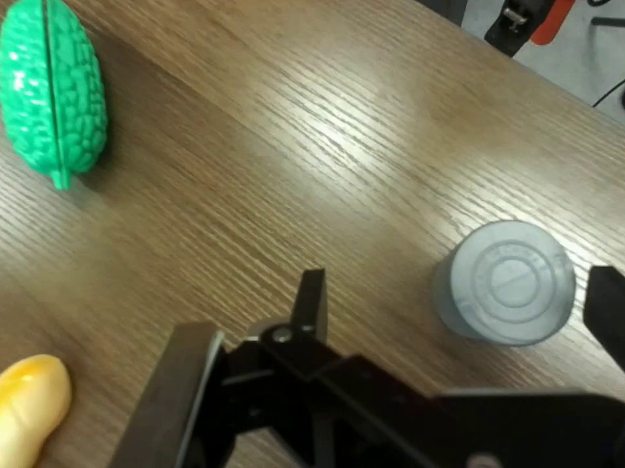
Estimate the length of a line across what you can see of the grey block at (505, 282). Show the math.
True span ≈ 4.5 cm
Edge pixels: (493, 342), (519, 220)
Span in the image = √((519 - 493)² + (342 - 220)²) = 125 px
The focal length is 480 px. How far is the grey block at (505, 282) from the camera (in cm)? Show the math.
Distance = focal length · true span / span in the image = 480 · 4.5 / 125 = 17.3 cm
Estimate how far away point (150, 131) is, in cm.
26.1
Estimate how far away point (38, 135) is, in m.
0.218
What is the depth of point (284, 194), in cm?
25.1
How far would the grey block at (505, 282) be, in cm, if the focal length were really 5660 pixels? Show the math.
Distance = focal length · true span / span in the image = 5660 · 4.5 / 125 = 203.8 cm
